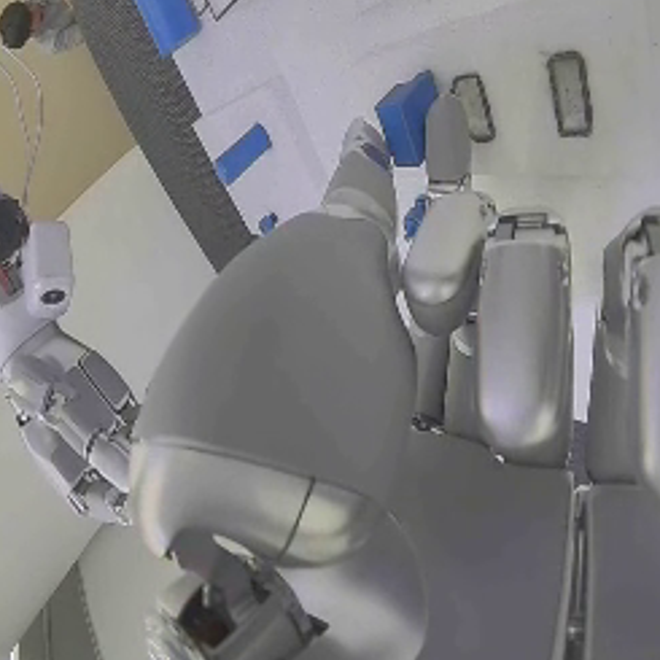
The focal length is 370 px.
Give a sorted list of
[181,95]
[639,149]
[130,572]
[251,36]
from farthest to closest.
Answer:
[130,572]
[181,95]
[251,36]
[639,149]

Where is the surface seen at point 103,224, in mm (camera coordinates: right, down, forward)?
(-886, -278, 1260)

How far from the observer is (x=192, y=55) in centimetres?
24.0

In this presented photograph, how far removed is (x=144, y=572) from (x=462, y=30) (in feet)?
4.76

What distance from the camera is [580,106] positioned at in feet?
0.28

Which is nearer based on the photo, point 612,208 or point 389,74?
point 612,208

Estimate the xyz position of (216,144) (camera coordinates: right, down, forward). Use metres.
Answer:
(-0.097, -0.118, 0.279)

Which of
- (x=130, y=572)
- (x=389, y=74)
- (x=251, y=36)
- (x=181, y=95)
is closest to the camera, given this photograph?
(x=389, y=74)

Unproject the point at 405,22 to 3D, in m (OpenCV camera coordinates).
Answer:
(0.026, -0.089, 0.111)

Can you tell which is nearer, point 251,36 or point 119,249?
point 251,36

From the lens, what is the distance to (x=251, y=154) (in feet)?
0.69

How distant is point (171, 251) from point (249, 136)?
137.8 cm

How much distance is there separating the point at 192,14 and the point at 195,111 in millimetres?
116

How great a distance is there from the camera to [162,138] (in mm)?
428

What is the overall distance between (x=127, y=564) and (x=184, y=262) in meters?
0.96

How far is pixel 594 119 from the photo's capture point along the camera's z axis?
3.37 inches

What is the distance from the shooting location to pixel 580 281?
0.443 feet

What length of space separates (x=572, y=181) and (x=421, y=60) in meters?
0.07

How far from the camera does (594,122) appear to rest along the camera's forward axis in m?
0.09

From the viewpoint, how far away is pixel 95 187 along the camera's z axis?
47.64 inches

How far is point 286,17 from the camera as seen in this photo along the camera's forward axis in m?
0.15

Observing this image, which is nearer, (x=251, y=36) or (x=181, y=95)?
(x=251, y=36)
